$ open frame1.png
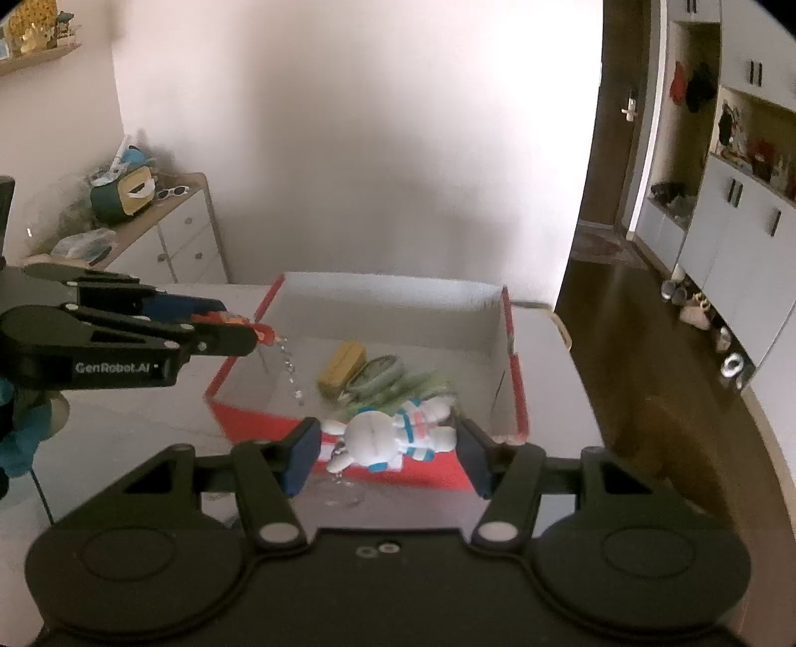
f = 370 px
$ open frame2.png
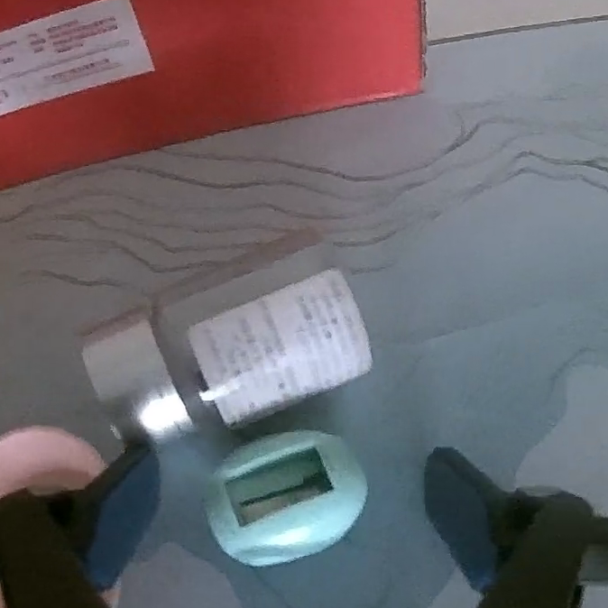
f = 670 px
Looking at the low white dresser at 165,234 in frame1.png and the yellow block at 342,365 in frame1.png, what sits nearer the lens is the yellow block.
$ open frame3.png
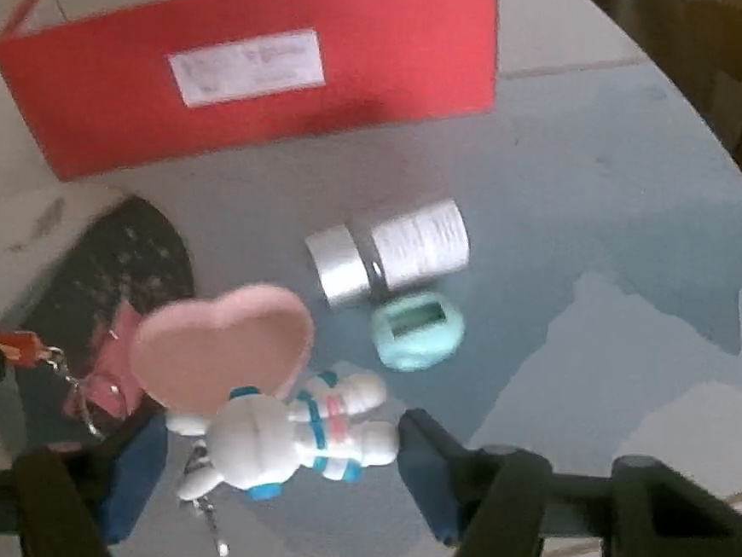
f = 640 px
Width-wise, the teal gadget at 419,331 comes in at 37 mm.
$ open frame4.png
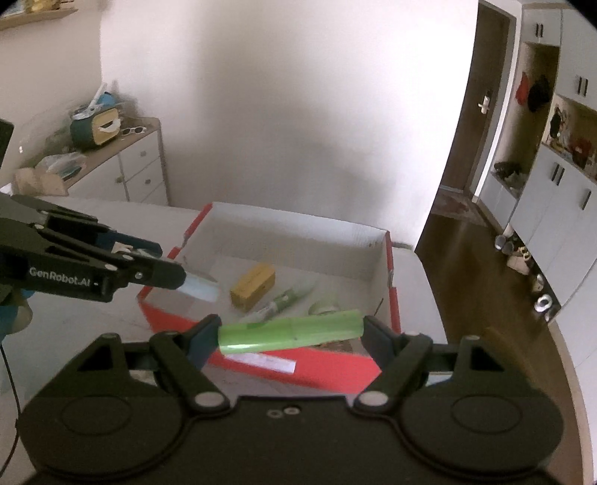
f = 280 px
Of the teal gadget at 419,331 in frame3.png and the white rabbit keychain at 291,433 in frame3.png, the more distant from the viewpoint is the teal gadget.
